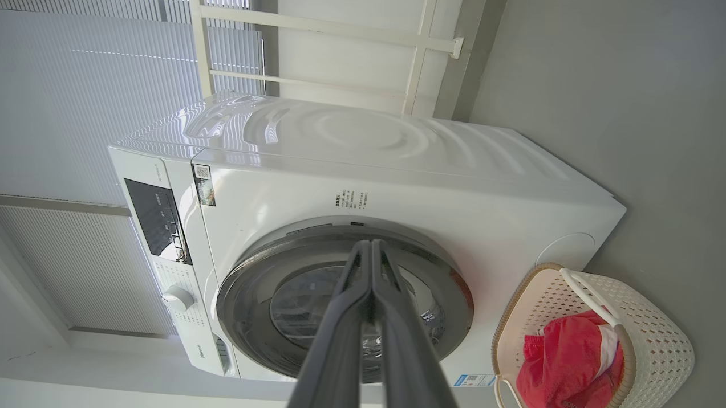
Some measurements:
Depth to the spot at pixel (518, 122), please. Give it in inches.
~34 inches.

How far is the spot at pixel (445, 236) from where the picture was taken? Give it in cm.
~47 centimetres.

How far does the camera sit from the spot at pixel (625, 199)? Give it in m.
~0.50 metres.

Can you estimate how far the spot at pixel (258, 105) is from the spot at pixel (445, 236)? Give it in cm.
~54 centimetres.

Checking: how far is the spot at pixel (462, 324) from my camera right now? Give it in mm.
~531 millimetres.

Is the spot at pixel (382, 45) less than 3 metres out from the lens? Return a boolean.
True

